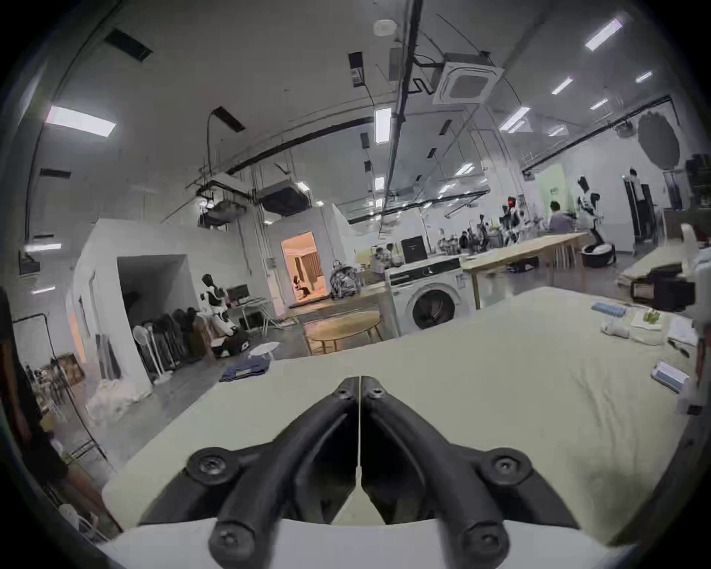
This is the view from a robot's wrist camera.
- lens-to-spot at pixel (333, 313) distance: 1.74 m
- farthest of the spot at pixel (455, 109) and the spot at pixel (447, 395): the spot at pixel (455, 109)
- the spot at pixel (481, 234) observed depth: 6.05 m
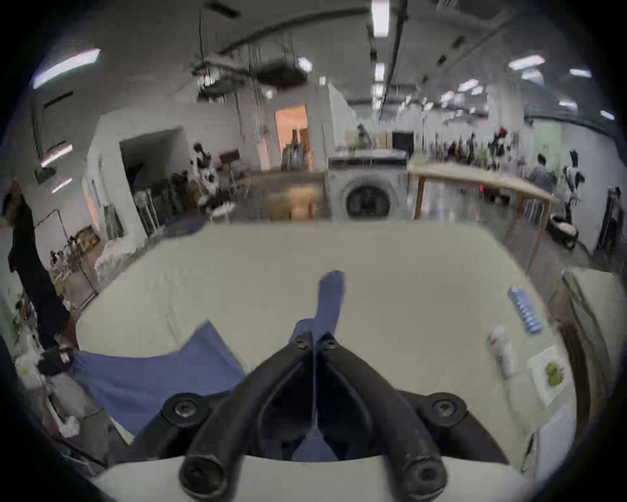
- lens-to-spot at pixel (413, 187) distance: 1.24 m
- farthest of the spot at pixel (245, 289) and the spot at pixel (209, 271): the spot at pixel (209, 271)
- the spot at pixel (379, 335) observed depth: 0.40 m
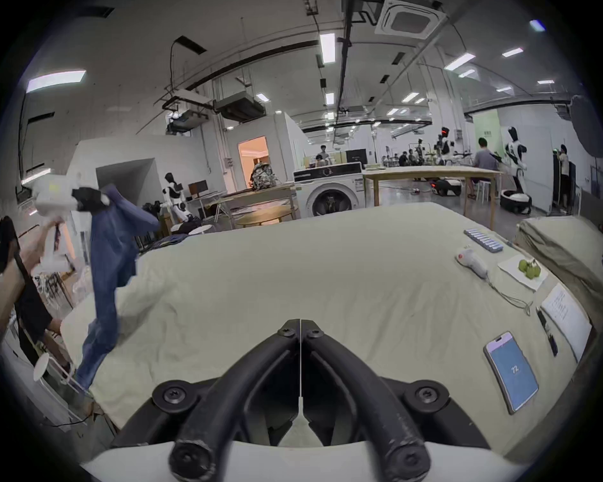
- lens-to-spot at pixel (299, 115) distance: 7.50 m
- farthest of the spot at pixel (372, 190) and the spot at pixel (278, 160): the spot at pixel (278, 160)
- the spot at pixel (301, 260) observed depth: 0.61 m
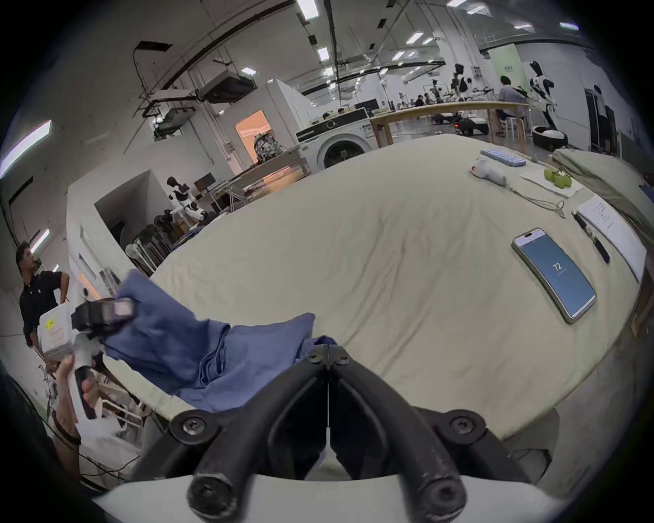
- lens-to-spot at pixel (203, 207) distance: 4.91 m
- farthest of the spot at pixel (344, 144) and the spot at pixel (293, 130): the spot at pixel (293, 130)
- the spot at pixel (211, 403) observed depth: 0.16 m
